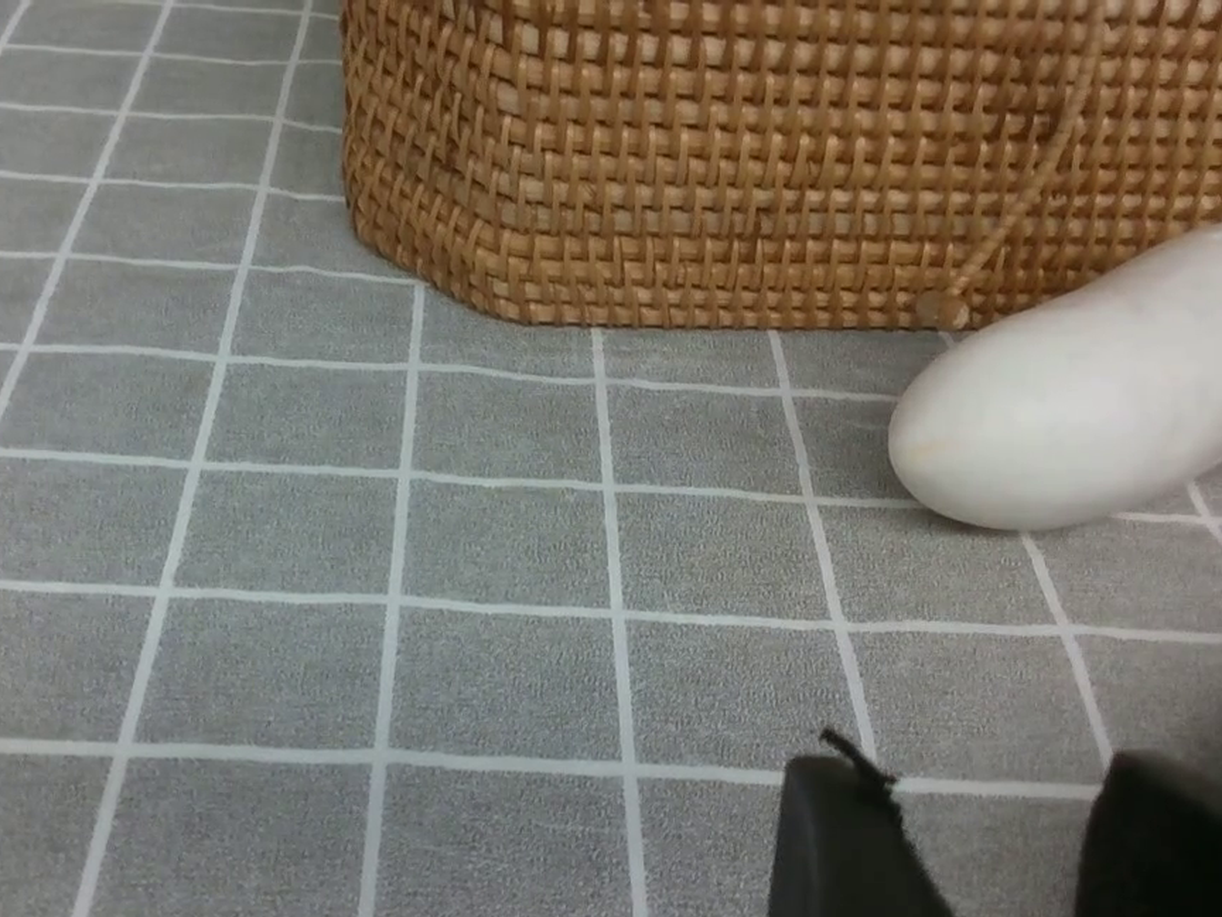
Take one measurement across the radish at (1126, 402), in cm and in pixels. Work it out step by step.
Physical span ~ 5.0 cm
Opposite edges: (1073, 290), (1168, 489)
Span in pixels = sqrt((1168 - 1073)**2 + (489 - 290)**2) = 221 px
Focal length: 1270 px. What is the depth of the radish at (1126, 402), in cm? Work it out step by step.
Depth = focal length * physical span / span in pixels = 1270 * 5.0 / 221 = 28.7 cm
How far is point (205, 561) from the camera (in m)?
0.272
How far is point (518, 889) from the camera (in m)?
0.225
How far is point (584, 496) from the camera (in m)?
0.294
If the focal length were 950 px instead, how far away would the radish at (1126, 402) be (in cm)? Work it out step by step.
Depth = focal length * physical span / span in pixels = 950 * 5.0 / 221 = 21.5 cm
